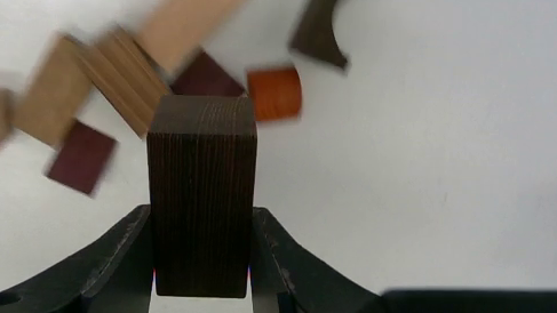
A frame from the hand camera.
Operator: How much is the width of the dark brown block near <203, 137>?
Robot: 1.1 in
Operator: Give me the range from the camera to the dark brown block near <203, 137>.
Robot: 4.5 in
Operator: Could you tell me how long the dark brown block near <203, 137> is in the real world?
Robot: 2.4 in
